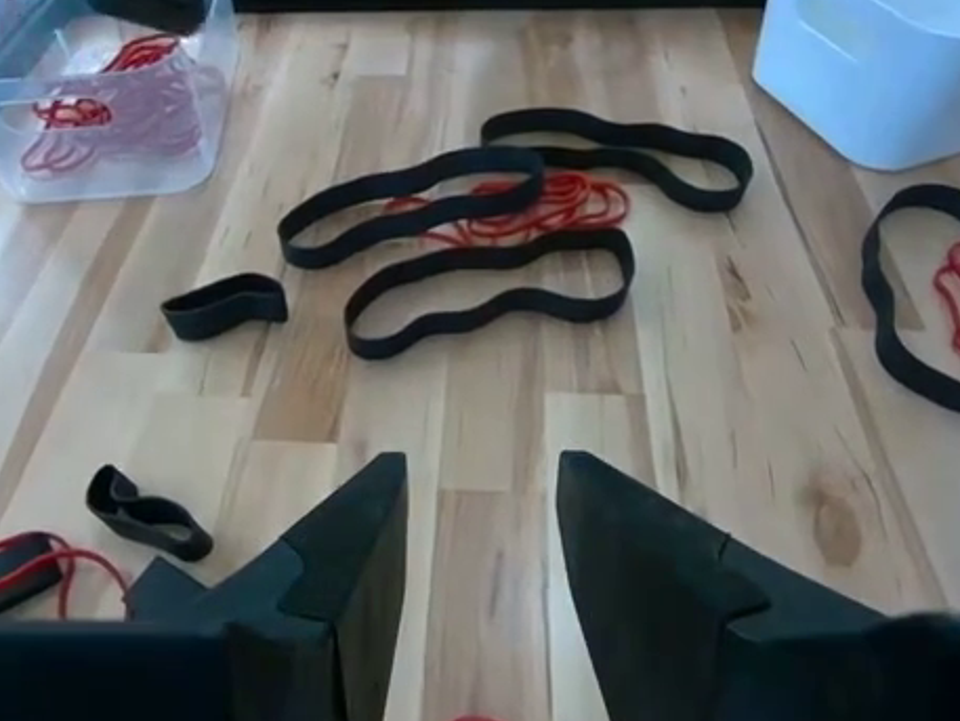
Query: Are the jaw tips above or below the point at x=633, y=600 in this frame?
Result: The jaw tips appear above the point at x=633, y=600 in the frame.
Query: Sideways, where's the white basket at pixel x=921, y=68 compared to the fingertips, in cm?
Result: It comes to 22.5cm right.
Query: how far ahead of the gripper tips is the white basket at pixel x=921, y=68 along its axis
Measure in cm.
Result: 25.7cm along the approach axis.
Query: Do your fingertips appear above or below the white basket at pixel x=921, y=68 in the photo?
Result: The fingertips appear below the white basket at pixel x=921, y=68 in the photo.
